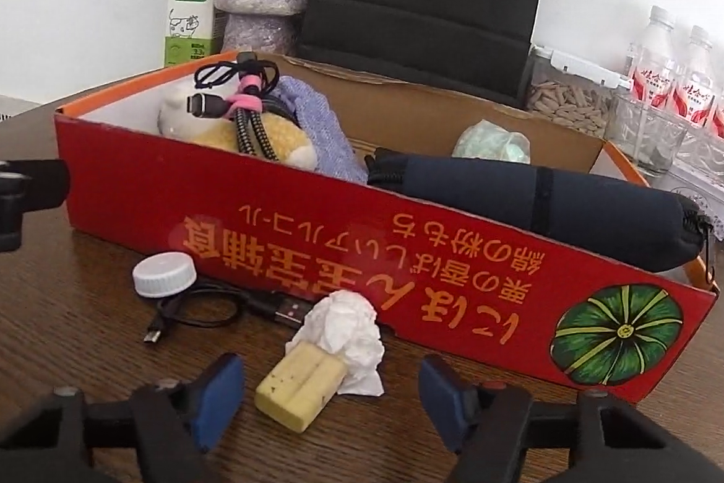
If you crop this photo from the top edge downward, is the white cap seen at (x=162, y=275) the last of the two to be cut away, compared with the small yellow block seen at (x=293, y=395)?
no
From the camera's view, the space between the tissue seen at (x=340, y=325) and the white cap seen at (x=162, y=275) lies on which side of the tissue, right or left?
left
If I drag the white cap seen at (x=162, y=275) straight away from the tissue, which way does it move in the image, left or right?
left
